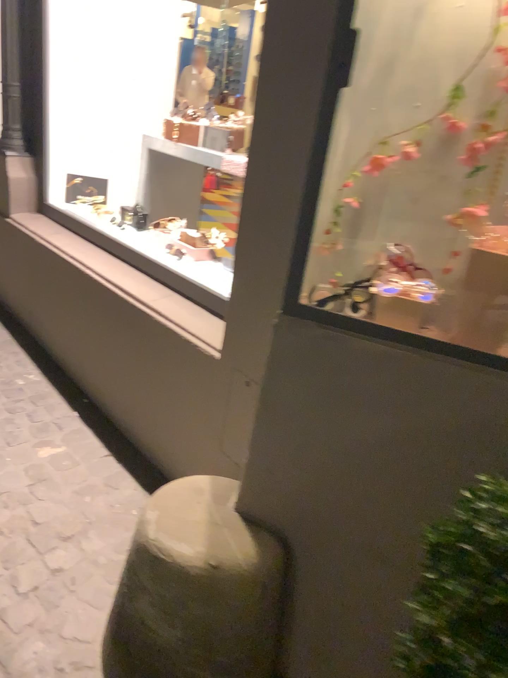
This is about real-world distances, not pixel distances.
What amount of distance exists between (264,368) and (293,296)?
0.63ft

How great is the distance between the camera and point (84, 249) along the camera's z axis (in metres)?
2.46

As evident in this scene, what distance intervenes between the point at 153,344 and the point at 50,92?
1.53 metres

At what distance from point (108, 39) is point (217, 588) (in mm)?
2656

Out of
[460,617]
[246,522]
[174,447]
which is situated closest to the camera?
[460,617]

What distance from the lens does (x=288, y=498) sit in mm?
1291

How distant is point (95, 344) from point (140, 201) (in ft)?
3.39

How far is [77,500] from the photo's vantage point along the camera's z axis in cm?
182

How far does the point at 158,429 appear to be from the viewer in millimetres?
2006

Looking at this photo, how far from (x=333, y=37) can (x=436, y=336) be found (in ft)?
2.10

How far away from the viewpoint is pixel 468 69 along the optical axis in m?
1.07

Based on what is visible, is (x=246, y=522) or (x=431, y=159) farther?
(x=246, y=522)

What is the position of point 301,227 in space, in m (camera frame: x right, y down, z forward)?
(0.11, -0.23, 1.24)

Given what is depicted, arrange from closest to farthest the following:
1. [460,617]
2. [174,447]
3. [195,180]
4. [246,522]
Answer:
1. [460,617]
2. [246,522]
3. [174,447]
4. [195,180]

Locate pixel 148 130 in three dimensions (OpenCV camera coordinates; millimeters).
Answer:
(-575, -1105, 3074)

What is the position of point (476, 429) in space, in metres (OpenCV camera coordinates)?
(0.44, 0.19, 1.10)

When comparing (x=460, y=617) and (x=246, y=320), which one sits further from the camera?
(x=246, y=320)

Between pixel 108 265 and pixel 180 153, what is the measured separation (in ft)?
2.21

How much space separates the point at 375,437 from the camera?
3.86 feet

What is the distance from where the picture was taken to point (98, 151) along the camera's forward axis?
2957mm

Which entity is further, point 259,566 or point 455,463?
point 259,566

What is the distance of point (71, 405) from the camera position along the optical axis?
232cm

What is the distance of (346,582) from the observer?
1294mm
